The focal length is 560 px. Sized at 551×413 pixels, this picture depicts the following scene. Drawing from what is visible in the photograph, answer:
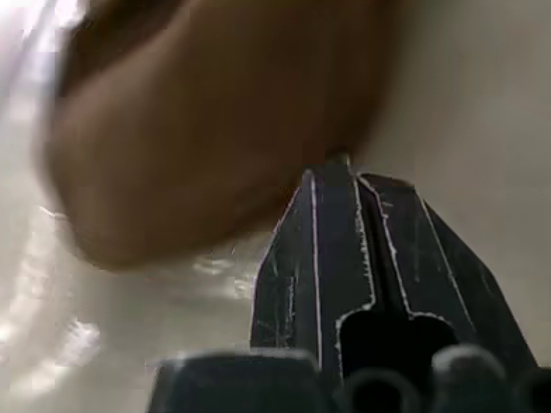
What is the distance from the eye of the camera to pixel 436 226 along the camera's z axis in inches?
3.16

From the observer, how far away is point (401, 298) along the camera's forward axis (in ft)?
0.218

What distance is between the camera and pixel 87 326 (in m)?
0.210

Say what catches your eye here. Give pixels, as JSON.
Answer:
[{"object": "dark brown cap", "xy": [239, 38]}]

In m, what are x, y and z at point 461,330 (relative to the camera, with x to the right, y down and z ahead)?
(0.021, 0.014, 0.062)

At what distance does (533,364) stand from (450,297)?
12 millimetres

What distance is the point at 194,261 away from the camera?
0.182 meters

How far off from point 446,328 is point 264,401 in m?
0.022

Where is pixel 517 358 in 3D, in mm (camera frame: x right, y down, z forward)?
(27, 17, 61)

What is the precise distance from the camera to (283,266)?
0.075 m

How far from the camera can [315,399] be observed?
5.7 cm

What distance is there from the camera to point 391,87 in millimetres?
141

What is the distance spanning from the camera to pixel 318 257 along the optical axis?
0.071 metres
